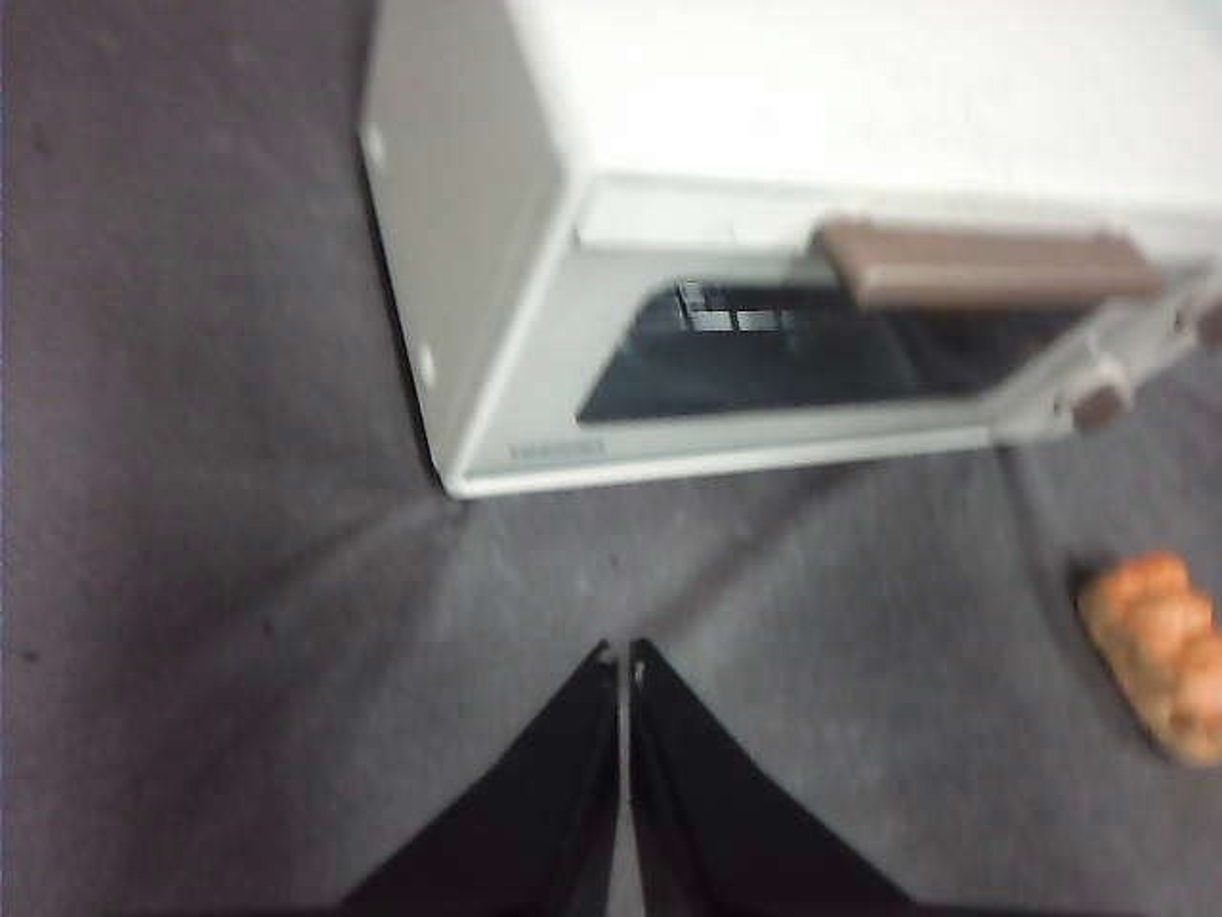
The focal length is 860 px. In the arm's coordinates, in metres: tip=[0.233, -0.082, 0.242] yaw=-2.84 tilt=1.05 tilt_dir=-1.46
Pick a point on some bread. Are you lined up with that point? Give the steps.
Bread: at (1148, 619)
Going straight down, the gripper lands: below the picture
Gap right in the picture ≈ 0.336 m
Gap up in the picture ≈ 0.151 m
Picture right, in the arm's axes = (cos(yaw), sin(yaw)) = (cos(-2.84), sin(-2.84)) = (-0.955, -0.297)
Picture up, in the arm's axes = (-sin(yaw), cos(yaw)) = (0.297, -0.955)
Move = gap right * picture right + gap up * picture up = 0.336 * (-0.955, -0.297) + 0.151 * (0.297, -0.955) = (-0.276, -0.244) m
New position = tip + move = (0.233, -0.082) + (-0.276, -0.244) = (-0.043, -0.326) m
Distance to move = sqrt((-0.276)^2 + (-0.244)^2) = 0.368 m
Lined up (within 0.02 m)? 0.368 >= 0.02, so no
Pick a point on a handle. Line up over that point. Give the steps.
Handle: at (892, 268)
Going straight down, the gripper lands: below the picture
Gap right in the picture ≈ 0.085 m
Gap up in the picture ≈ 0.139 m
Picture right, in the arm's axes = (cos(yaw), sin(yaw)) = (cos(-2.84), sin(-2.84)) = (-0.955, -0.297)
Picture up, in the arm's axes = (-sin(yaw), cos(yaw)) = (0.297, -0.955)
Move = gap right * picture right + gap up * picture up = 0.085 * (-0.955, -0.297) + 0.139 * (0.297, -0.955) = (-0.040, -0.158) m
New position = tip + move = (0.233, -0.082) + (-0.040, -0.158) = (0.193, -0.240) m
Distance to move = sqrt((-0.040)^2 + (-0.158)^2) = 0.163 m
Already lined up (within 0.02 m)? 0.163 >= 0.02, so no
